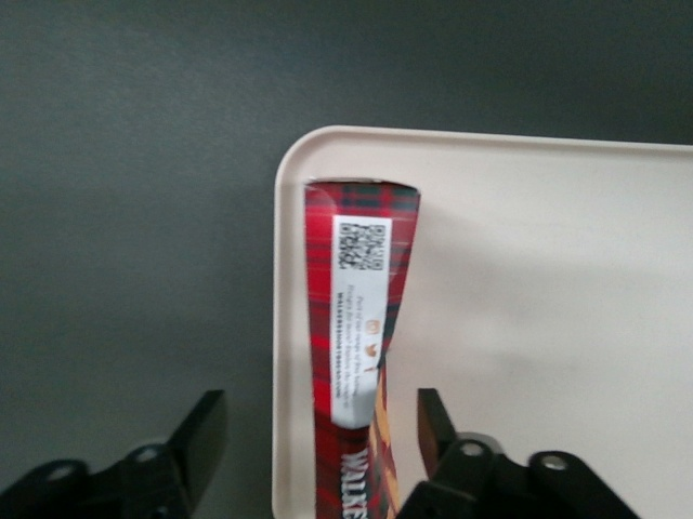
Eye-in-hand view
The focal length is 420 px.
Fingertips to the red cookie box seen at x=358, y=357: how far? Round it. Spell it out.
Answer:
three centimetres
